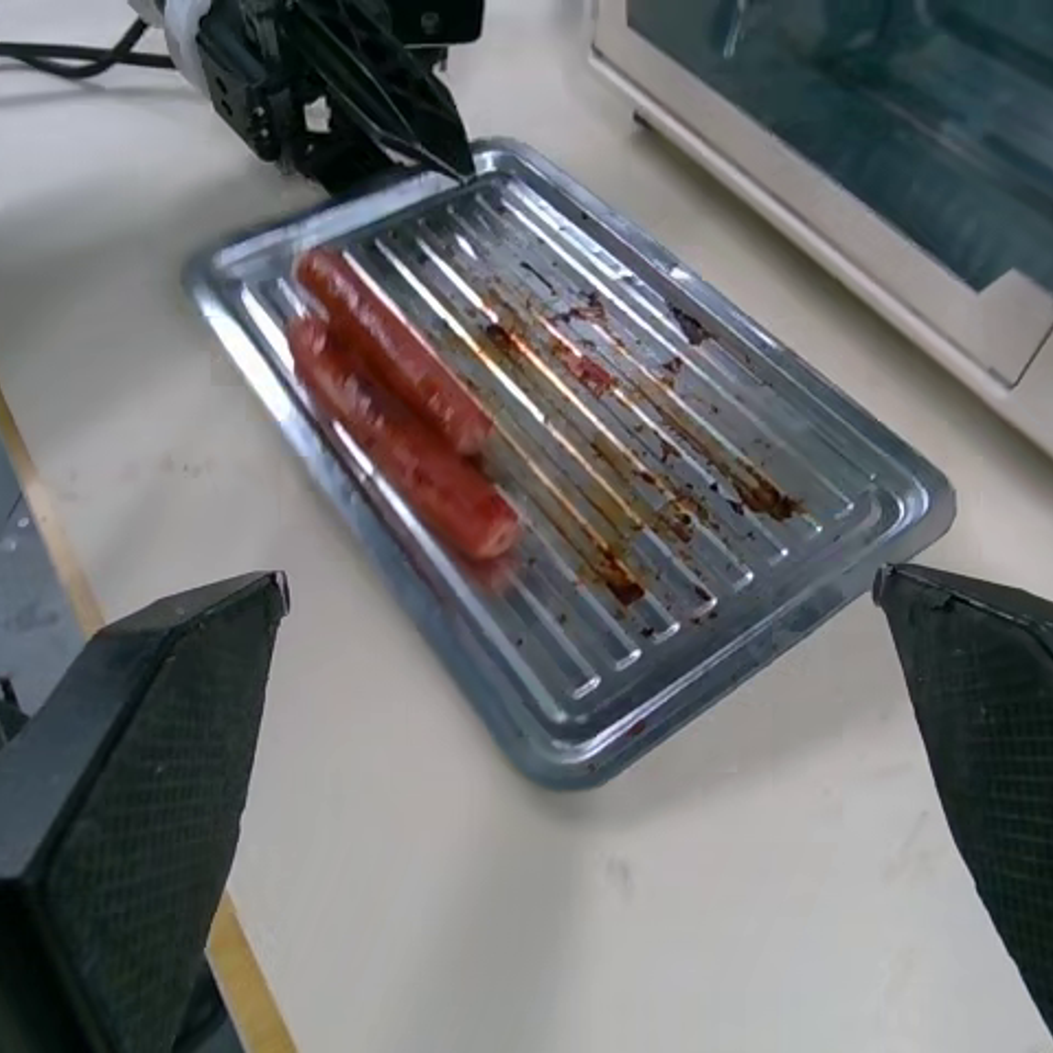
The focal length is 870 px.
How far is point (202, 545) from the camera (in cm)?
25.4
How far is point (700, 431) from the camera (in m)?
0.282
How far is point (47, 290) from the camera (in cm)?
32.8
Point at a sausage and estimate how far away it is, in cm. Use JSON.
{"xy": [365, 323], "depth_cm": 28.5}
